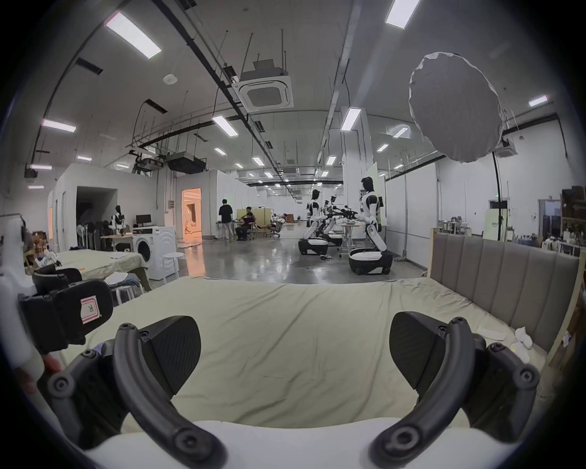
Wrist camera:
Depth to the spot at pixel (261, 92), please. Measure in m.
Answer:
2.533
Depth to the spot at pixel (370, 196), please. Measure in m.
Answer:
2.489
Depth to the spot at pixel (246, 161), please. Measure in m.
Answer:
8.430
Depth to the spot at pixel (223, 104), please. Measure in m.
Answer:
4.600
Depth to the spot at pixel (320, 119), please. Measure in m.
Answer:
6.387
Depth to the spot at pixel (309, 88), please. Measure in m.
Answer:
4.483
